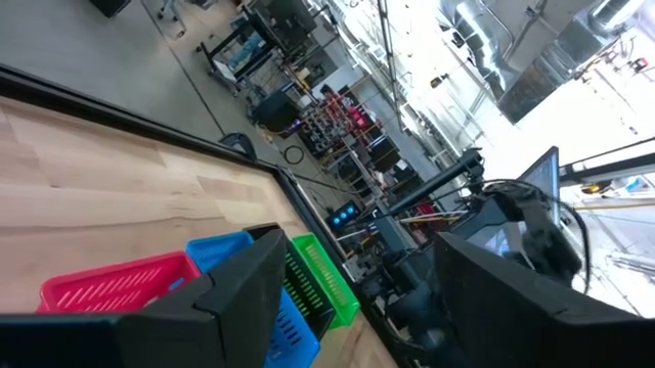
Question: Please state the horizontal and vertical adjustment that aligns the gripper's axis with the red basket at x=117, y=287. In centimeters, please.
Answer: left 14.4 cm and down 7.5 cm

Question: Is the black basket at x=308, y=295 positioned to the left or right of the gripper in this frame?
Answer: left

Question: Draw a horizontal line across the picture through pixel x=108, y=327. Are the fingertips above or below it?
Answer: above

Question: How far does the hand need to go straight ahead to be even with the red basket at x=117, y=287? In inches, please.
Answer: roughly 3.0 in

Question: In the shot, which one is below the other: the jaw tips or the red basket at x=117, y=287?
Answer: the red basket at x=117, y=287

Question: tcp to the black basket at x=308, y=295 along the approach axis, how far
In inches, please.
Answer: roughly 10.9 in

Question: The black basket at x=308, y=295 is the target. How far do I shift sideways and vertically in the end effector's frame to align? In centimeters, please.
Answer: left 4.1 cm and down 23.9 cm

